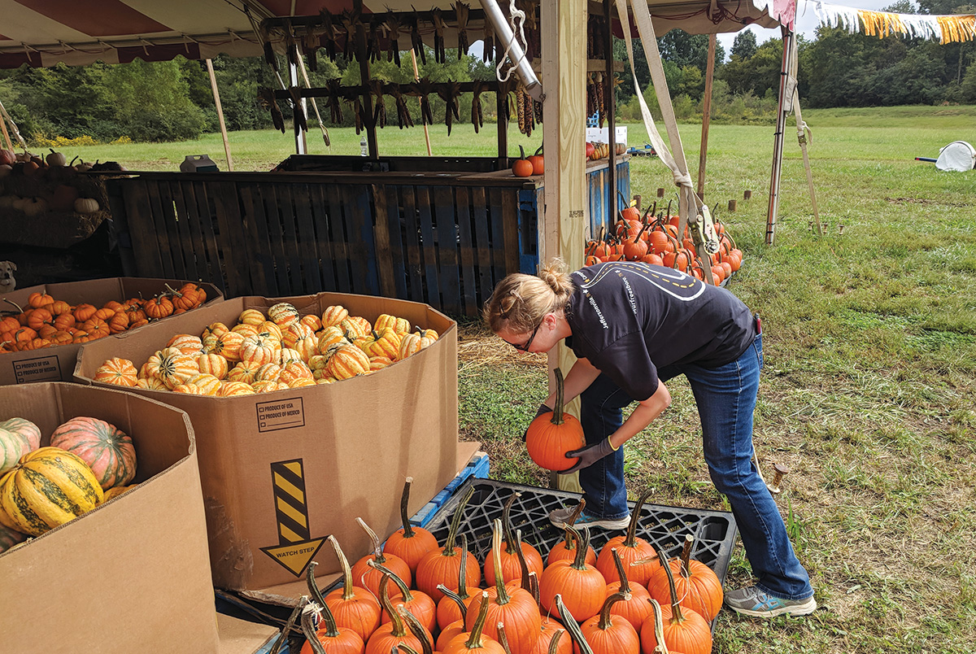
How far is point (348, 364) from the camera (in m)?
2.93
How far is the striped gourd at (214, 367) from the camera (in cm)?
298.6
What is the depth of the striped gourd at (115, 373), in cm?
275.4
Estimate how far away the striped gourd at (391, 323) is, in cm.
329.5
